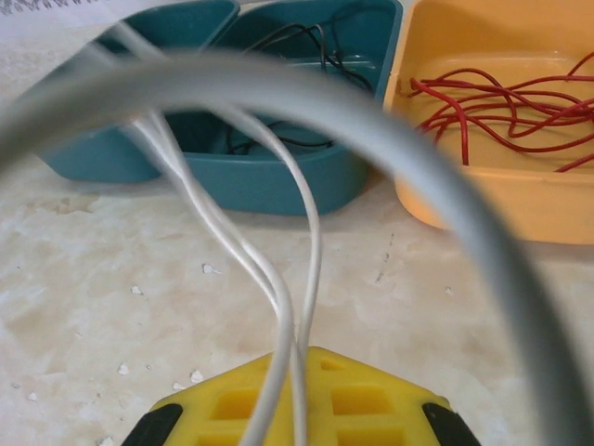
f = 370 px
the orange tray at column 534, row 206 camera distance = 184mm.
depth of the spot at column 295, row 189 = 226mm.
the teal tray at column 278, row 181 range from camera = 222mm.
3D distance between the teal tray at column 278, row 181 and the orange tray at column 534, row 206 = 138mm.
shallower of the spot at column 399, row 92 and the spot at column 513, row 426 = The spot at column 513, row 426.
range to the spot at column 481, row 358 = 183mm.
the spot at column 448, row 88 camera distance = 317mm.
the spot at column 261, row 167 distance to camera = 212mm.
